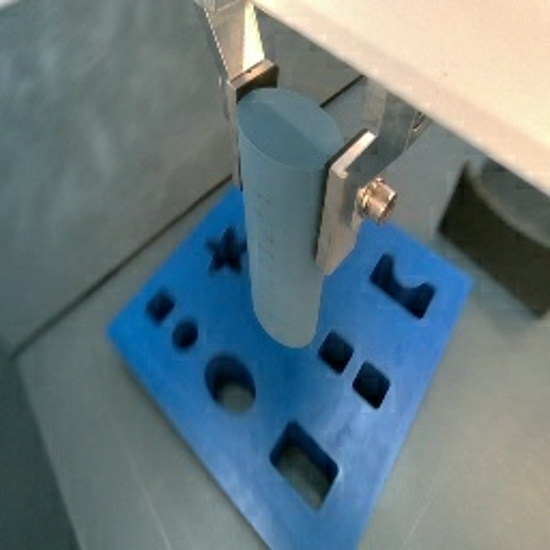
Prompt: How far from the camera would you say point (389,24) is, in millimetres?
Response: 67 millimetres.

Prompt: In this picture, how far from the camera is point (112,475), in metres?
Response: 0.283 metres.

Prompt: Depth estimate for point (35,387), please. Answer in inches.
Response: 12.6 inches.

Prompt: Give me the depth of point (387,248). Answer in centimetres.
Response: 31.1 centimetres.

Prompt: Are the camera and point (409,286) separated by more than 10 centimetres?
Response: Yes.

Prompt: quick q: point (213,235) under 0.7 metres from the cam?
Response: Yes.

